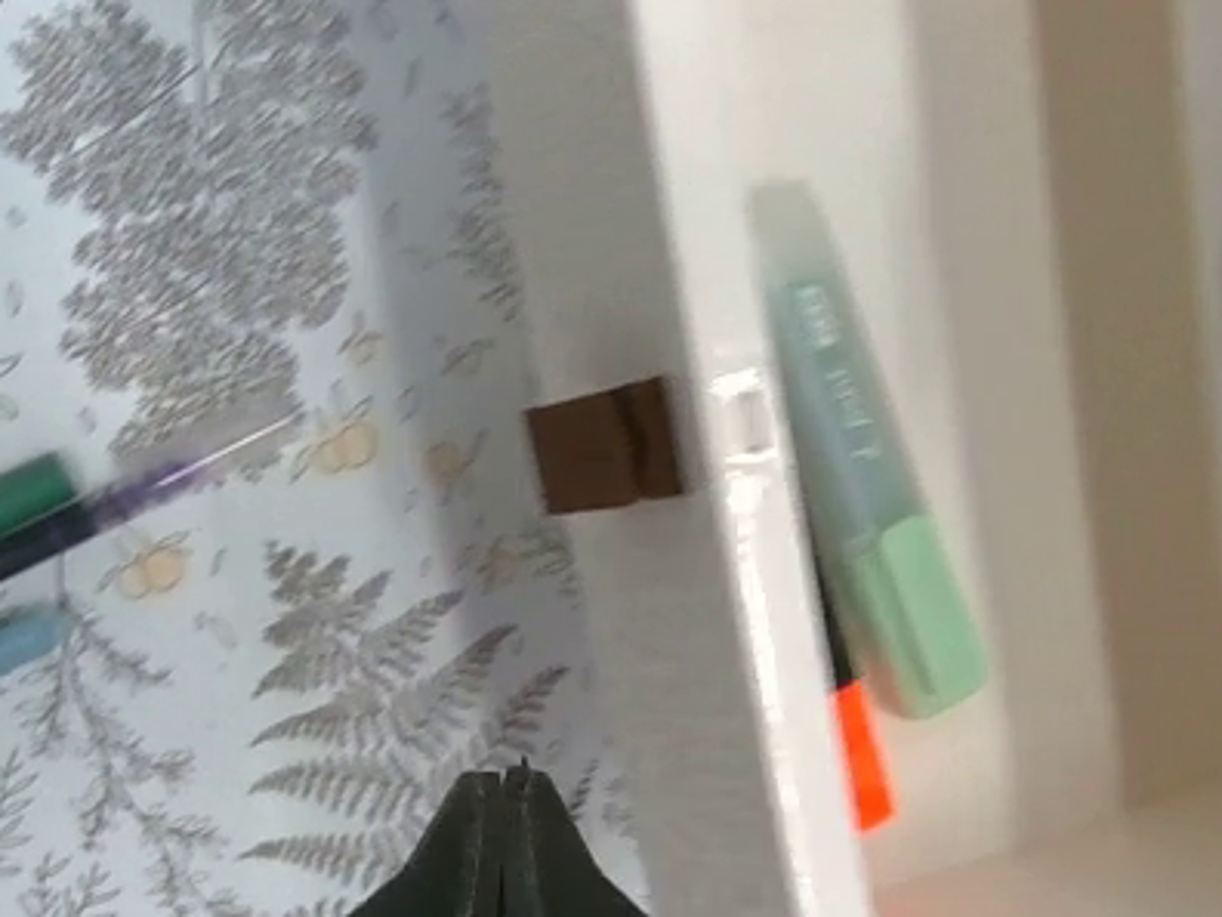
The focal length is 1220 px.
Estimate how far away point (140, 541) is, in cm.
30.6
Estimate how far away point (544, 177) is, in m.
0.221
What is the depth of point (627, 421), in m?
0.201
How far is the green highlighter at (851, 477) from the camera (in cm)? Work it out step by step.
True size ≈ 11.5 cm
Edges: (750, 205), (939, 711)
Size in the image = √((939 − 750)² + (711 − 205)²) = 540 px
Depth = focal length × true size ÷ size in the image = 1220 × 11.5 ÷ 540 = 26.0 cm
